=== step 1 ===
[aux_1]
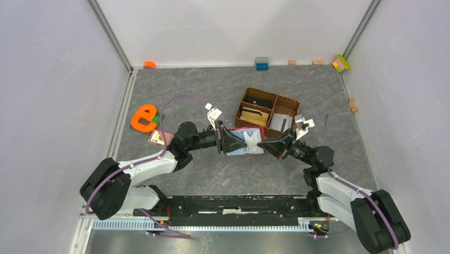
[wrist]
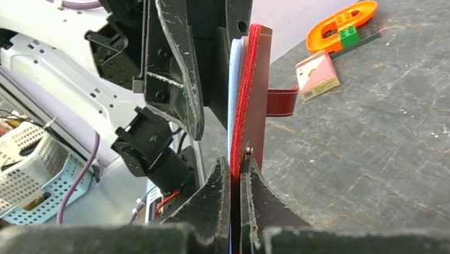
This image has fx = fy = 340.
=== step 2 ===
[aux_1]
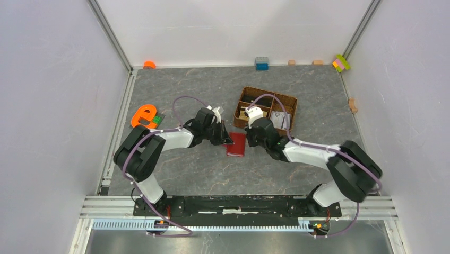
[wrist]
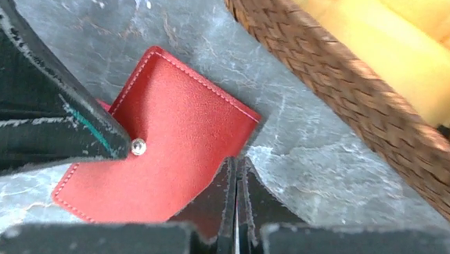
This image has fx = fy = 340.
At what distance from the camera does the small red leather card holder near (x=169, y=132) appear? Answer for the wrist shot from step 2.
The small red leather card holder near (x=169, y=132) has a depth from the camera of 18.6 cm.
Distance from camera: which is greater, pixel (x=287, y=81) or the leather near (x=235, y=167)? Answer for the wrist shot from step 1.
From the camera's viewpoint, the farther of pixel (x=287, y=81) and the leather near (x=235, y=167) is pixel (x=287, y=81).
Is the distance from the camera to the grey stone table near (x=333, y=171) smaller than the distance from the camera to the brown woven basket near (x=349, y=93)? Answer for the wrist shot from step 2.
no
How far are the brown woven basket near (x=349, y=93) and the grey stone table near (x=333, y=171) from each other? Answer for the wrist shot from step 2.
The distance of the brown woven basket near (x=349, y=93) from the grey stone table near (x=333, y=171) is about 6.2 cm.
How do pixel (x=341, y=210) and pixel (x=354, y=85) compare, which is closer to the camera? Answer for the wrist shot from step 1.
Of pixel (x=341, y=210) and pixel (x=354, y=85), the one in front from the camera's view is pixel (x=341, y=210).
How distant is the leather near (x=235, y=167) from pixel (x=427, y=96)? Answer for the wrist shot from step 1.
The distance separating pixel (x=427, y=96) and the leather near (x=235, y=167) is roughly 38.3 cm.
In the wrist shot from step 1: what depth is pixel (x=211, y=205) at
From the lens, pixel (x=211, y=205) is about 9.1 cm away.
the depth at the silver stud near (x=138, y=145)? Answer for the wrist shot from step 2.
The silver stud near (x=138, y=145) sits 18.5 cm from the camera.
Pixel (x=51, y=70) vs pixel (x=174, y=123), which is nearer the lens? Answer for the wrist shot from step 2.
Between pixel (x=51, y=70) and pixel (x=174, y=123), the one closer to the camera is pixel (x=51, y=70).
